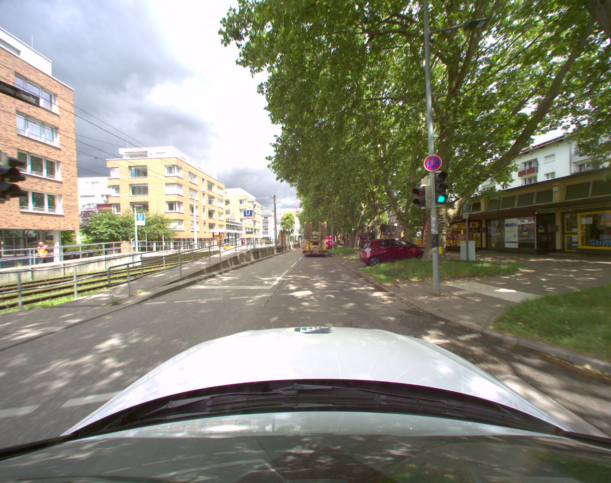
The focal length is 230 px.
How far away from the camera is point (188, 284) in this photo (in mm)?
8203

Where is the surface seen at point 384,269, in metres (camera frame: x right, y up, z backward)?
(3.19, -1.25, -9.73)

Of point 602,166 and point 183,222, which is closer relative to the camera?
point 602,166

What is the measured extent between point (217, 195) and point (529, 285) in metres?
51.6

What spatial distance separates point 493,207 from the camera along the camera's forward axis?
639 inches

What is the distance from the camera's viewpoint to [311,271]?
1201cm

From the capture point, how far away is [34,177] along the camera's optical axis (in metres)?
17.3

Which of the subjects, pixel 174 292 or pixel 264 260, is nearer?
pixel 174 292

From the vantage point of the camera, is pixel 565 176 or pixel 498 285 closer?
pixel 498 285

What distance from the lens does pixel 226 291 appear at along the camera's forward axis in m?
7.27

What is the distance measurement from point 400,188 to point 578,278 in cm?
702

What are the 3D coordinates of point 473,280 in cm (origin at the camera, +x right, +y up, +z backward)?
(528, -128, -738)

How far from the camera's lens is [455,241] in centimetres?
1875

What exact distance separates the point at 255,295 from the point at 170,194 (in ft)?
116

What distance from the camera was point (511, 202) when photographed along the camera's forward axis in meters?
15.1

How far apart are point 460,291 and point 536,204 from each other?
1054 cm

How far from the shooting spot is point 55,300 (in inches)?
256

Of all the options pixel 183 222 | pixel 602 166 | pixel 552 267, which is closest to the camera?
pixel 552 267

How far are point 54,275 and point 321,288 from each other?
1487cm

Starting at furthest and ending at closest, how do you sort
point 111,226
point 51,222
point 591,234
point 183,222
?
point 183,222 > point 111,226 > point 51,222 > point 591,234

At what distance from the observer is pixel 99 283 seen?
981 centimetres

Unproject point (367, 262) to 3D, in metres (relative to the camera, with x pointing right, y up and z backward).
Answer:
(3.20, -1.25, -12.69)

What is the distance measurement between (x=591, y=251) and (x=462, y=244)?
5.47 m
